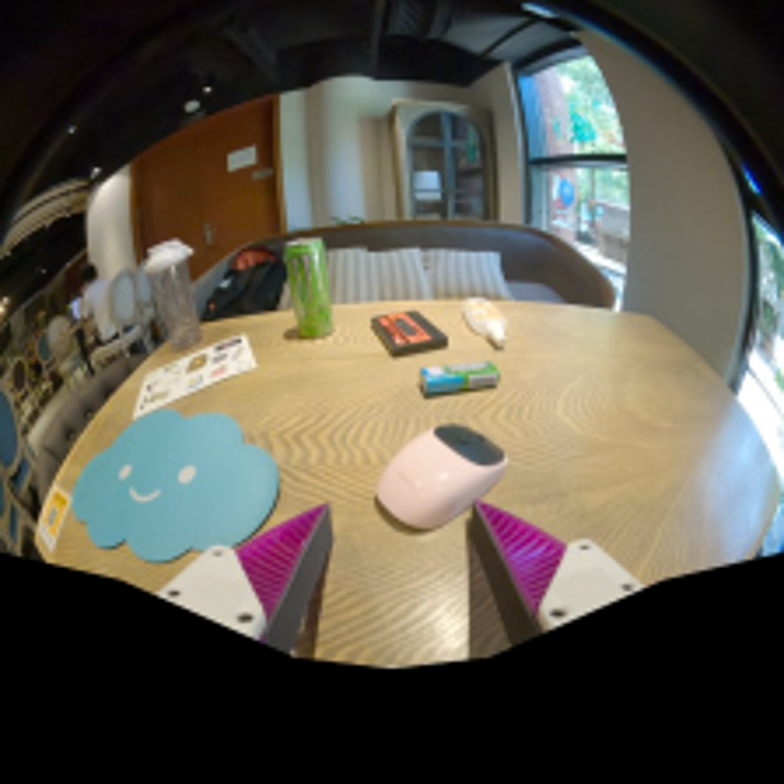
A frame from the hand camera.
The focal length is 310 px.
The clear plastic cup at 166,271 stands 19.6 cm high.
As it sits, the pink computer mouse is 3.3 cm tall.
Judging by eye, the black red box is 42.0 cm from the camera.
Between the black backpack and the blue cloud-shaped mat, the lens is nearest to the blue cloud-shaped mat.
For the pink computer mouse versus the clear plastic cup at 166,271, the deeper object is the clear plastic cup.
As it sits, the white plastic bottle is 2.3 cm tall.
